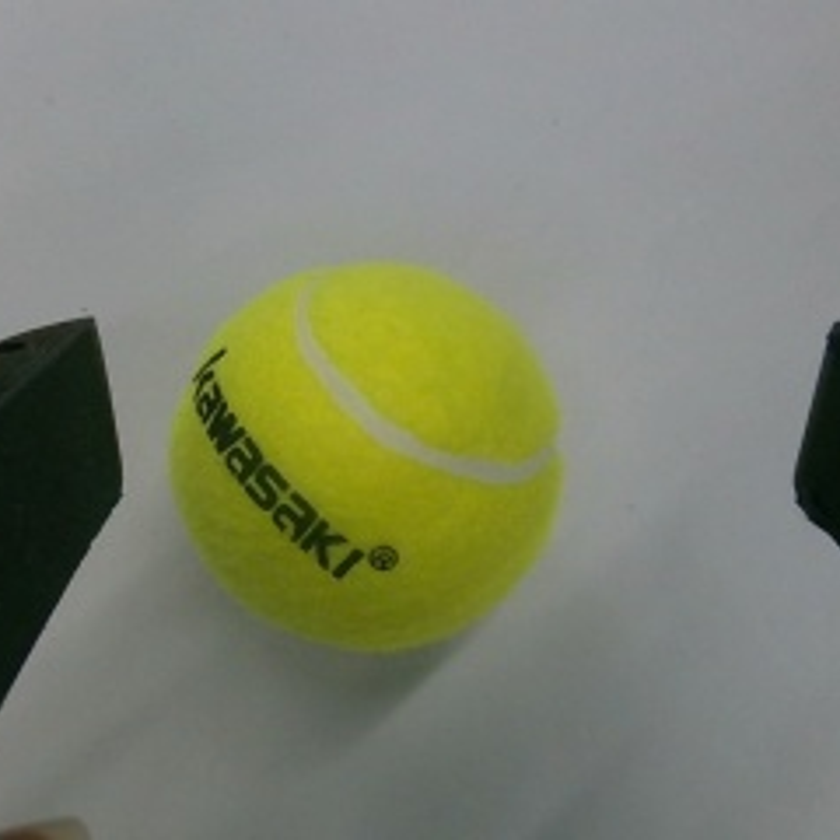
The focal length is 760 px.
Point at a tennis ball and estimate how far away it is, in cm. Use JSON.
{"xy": [365, 428], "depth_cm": 10.3}
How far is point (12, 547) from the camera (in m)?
0.073
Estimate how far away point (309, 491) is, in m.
0.103
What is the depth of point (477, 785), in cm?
15.2
